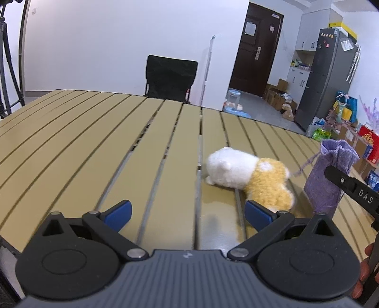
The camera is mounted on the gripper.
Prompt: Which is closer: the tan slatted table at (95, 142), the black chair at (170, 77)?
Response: The nearer one is the tan slatted table.

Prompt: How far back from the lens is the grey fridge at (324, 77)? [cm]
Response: I'd say 176.4 centimetres.

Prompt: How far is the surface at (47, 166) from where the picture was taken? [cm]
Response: About 21.2 centimetres from the camera.

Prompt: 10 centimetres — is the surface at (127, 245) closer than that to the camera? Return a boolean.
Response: true

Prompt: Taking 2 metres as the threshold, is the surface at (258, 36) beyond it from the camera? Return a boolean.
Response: true

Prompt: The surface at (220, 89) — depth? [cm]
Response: That's 159.0 centimetres.

